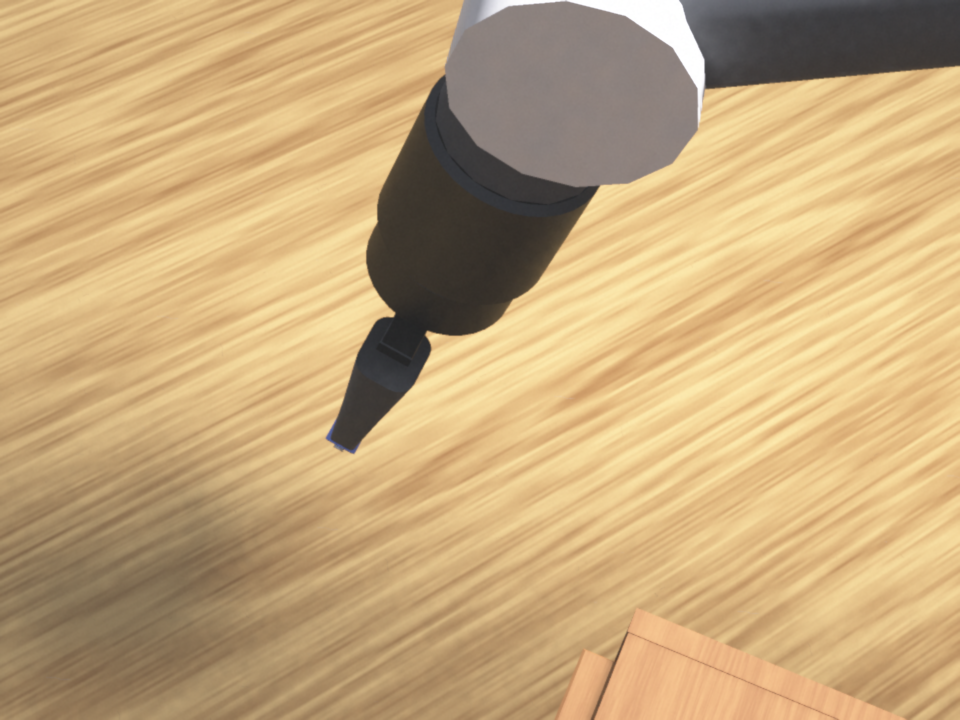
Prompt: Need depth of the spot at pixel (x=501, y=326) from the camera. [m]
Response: 1.092 m

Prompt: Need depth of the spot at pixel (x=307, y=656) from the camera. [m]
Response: 0.962 m

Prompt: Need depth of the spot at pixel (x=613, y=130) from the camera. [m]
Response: 0.634 m

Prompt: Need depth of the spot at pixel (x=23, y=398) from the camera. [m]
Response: 1.023 m

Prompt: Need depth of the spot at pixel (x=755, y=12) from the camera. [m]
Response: 0.604 m

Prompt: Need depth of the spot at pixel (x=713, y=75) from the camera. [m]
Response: 0.627 m

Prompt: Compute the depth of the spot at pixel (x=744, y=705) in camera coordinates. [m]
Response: 0.655 m

